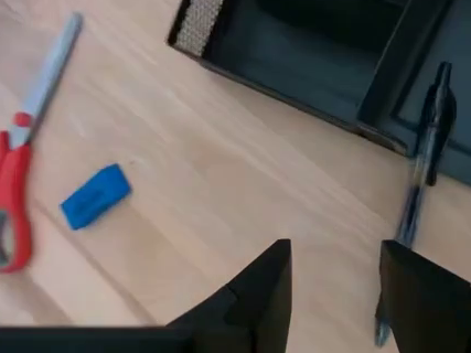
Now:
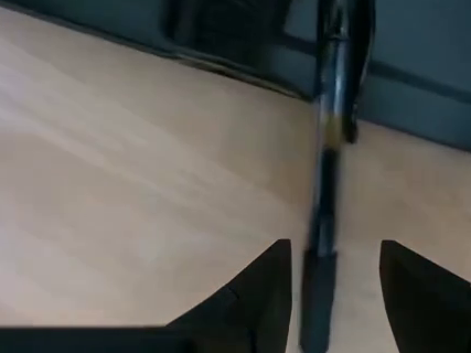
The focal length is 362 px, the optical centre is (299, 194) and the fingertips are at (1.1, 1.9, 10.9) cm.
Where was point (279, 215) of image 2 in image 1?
[378, 224]
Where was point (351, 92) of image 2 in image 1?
[435, 155]
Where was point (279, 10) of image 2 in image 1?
[397, 104]
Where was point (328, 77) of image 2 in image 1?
[423, 146]
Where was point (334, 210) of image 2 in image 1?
[414, 222]
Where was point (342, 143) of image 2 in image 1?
[425, 185]
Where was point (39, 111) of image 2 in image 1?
[247, 143]
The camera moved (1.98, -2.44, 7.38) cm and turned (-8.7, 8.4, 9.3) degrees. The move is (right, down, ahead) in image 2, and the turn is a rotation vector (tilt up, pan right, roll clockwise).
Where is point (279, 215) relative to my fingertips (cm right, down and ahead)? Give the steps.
In image 1: (378, 224)
Lens distortion: small
With the camera's turn undone = (378, 224) rotated by (8.7, -8.4, -9.3) degrees = (323, 160)
Disparity in y = 160 - 215 = -55 px
Pixels from centre = 160 - 194 = -34 px
Depth = (focal length · move down - pixels from centre · move ahead) / disparity = (362 · (-2.44) - (-34) · 7.38) / (-55) = (-883.28 - (-250.92)) / (-55) = -632.36 / (-55) = 11.5 cm
Right of the camera = (x - centre x) · depth / focal length = (279 - 299) · 11.5 / 362 = -0.6 cm
Down from the camera = (y - centre y) · depth / focal length = (215 - 194) · 11.5 / 362 = 0.7 cm
Offset = (right, down, depth) - fingertips = (-0.6, 0.7, 11.5) - (1.1, 1.9, 10.9) = (-1.7, -1.2, 0.6) cm
Between the fingers? maybe
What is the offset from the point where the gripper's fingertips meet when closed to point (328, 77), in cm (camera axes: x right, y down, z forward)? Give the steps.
In image 1: (423, 146)
Lens distortion: small
With the camera's turn undone = (423, 146) rotated by (8.7, -8.4, -9.3) degrees = (356, 76)
Disparity in x = 356 - 328 = 28 px
Pixels from centre = 356 - 299 = 57 px
Depth = (focal length · move right - pixels from centre · move ahead) / disparity = (362 · 1.98 - 57 · 7.38) / 28 = (716.76 - 420.66) / 28 = 296.1 / 28 = 10.6 cm
Right of the camera = (x - centre x) · depth / focal length = (328 - 299) · 10.6 / 362 = 0.8 cm
Down from the camera = (y - centre y) · depth / focal length = (77 - 194) · 10.6 / 362 = -3.4 cm
Offset = (right, down, depth) - fingertips = (0.8, -3.4, 10.6) - (1.1, 1.9, 10.9) = (-0.3, -5.3, -0.3) cm
Between the fingers? no
